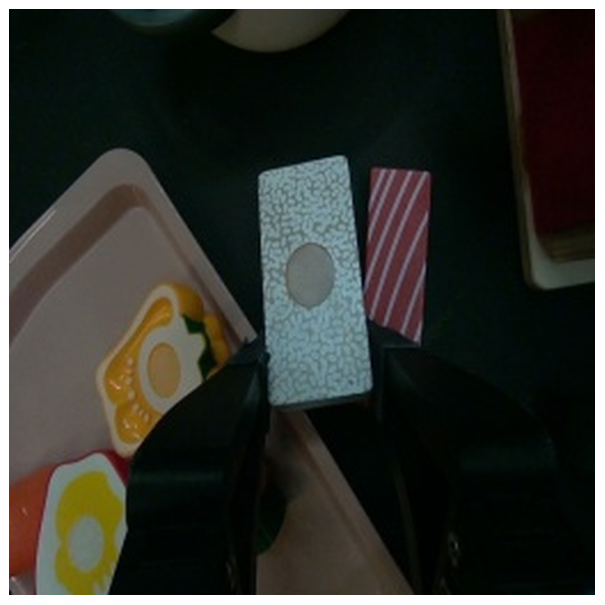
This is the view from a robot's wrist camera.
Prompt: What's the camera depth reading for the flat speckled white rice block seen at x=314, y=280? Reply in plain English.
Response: Somewhere near 5.0 in.

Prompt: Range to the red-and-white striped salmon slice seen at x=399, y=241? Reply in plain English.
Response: It's about 5.8 in away.

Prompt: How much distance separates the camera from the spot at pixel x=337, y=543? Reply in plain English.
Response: About 6.3 in from the camera.

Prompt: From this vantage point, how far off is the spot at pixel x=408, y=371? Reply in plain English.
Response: Somewhere near 4.0 in.

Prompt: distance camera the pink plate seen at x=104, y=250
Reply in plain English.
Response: 6.8 in or so.

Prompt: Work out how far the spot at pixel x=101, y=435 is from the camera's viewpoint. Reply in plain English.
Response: Maybe 6.7 in.

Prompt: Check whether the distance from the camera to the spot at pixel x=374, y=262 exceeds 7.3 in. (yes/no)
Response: no

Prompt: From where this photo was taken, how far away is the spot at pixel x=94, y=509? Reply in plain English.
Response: Roughly 5.9 in.

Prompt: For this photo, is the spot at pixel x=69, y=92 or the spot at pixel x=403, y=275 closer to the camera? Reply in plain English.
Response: Going with the spot at pixel x=403, y=275.

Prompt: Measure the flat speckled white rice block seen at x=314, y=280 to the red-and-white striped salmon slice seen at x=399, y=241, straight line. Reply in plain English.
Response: Roughly 1.7 in.

